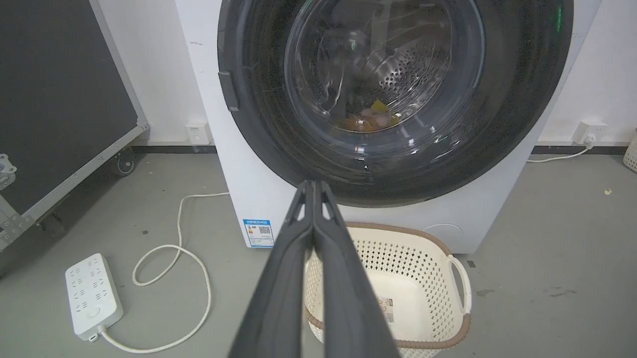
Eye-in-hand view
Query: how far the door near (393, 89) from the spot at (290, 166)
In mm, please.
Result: About 233 millimeters apart.
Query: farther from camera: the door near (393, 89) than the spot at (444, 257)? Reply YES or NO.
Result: NO
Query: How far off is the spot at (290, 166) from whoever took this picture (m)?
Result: 0.467 meters from the camera.
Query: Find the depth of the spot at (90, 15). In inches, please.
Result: It's about 31.7 inches away.
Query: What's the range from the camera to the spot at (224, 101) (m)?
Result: That's 0.426 meters.
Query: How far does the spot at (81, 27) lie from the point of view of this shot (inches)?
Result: Maybe 30.6 inches.
